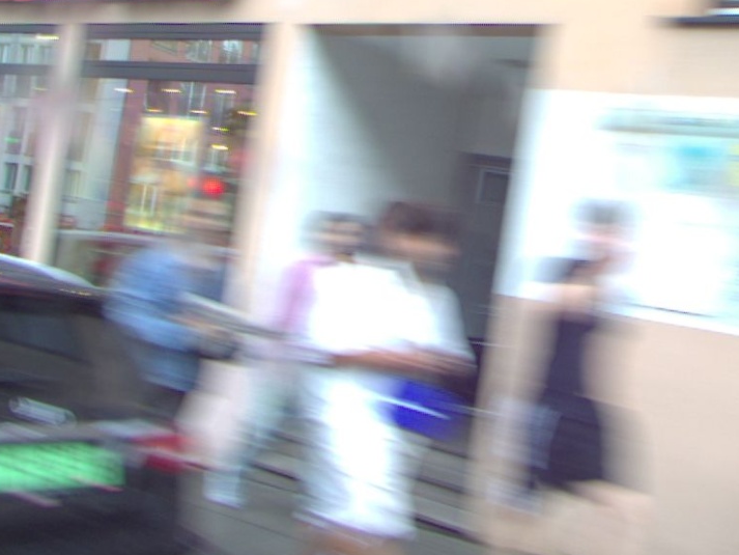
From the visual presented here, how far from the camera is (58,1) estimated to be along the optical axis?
8.96m

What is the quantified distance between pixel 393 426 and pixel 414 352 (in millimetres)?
286

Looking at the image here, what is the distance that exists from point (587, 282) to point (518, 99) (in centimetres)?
443

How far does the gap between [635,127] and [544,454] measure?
2.09m

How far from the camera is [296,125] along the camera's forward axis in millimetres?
7253

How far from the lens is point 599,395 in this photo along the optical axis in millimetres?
4307

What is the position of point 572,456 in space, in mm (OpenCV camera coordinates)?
(857, 729, 4225)

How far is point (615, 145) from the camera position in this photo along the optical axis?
5481mm

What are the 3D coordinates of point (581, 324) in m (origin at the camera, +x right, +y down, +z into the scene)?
(0.88, 0.19, 4.17)

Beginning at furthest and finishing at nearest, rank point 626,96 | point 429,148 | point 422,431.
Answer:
1. point 429,148
2. point 626,96
3. point 422,431

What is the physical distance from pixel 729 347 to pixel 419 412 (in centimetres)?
198

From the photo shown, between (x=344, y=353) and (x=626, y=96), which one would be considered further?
(x=626, y=96)

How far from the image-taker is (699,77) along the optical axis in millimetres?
5223

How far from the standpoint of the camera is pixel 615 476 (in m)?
4.20

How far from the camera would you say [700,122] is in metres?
5.17

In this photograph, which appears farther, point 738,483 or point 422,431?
point 738,483

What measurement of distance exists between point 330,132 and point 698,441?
358cm

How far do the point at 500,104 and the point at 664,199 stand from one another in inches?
138

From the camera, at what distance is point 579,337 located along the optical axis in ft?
13.7

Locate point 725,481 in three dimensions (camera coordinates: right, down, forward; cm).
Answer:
(179, 99, 492)

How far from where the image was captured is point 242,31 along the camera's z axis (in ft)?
24.5

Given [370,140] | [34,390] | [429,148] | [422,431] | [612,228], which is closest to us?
[34,390]

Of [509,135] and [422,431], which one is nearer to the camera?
[422,431]
